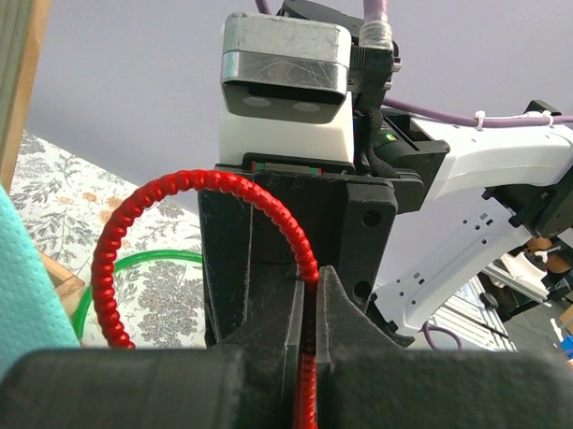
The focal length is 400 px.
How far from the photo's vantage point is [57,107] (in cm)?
72.7

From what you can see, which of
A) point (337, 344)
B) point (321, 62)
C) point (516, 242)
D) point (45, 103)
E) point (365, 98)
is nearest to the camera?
point (337, 344)

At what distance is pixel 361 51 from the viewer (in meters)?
0.14

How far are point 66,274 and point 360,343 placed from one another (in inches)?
17.38

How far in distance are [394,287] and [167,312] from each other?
0.30 metres

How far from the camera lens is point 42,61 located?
2.273 ft

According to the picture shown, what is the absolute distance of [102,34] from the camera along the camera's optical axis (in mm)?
666

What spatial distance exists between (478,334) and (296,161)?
3.031 feet

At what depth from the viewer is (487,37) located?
61.9cm

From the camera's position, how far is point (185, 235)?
0.68m

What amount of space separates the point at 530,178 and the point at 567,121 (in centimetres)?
8.9

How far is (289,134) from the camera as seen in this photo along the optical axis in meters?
0.17

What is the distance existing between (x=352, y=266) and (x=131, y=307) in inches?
16.60

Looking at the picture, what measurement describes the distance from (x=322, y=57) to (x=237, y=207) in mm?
64

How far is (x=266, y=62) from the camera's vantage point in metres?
0.13

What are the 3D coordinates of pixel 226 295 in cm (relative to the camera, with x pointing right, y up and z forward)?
(-2.4, -3.3, 16.7)

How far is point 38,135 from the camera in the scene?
70.1cm

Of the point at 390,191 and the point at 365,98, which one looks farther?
the point at 365,98

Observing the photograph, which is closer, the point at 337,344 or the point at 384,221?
the point at 337,344

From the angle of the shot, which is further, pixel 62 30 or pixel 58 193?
pixel 62 30

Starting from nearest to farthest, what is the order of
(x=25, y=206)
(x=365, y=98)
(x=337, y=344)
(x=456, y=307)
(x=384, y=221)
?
(x=337, y=344), (x=384, y=221), (x=365, y=98), (x=25, y=206), (x=456, y=307)

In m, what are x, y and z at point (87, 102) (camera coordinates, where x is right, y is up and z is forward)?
(-0.340, 0.193, 0.720)

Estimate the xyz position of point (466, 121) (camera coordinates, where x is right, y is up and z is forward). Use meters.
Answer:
(0.153, 0.079, 0.330)
